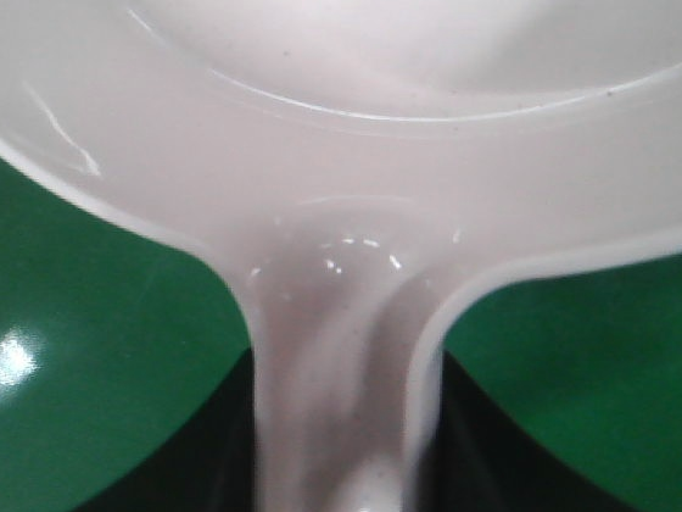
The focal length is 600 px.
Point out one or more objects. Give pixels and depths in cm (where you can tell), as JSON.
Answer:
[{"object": "handle", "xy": [337, 434]}, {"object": "pan", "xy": [361, 117], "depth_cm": 15.9}]

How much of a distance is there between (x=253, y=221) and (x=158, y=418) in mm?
168

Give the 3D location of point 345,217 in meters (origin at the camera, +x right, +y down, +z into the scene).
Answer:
(0.001, -0.008, 0.127)

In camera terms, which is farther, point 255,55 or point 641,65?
point 255,55

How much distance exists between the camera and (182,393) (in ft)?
0.823

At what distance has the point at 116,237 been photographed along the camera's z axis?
0.739 feet

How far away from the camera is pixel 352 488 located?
10.6 centimetres

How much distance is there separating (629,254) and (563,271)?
1.8 centimetres

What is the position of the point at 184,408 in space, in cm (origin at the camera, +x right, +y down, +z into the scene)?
(-6.6, 6.5, 25.9)

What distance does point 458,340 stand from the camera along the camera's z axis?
19.8 cm

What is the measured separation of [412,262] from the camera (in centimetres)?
11.7

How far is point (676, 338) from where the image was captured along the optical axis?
0.172m

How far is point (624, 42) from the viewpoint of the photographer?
0.118 meters

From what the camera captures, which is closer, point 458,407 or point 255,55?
point 458,407

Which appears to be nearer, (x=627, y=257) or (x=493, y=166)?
(x=493, y=166)

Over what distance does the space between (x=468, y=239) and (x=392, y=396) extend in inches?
1.53

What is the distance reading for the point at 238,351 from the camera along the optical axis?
23.7cm

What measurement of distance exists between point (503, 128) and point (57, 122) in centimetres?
10.5
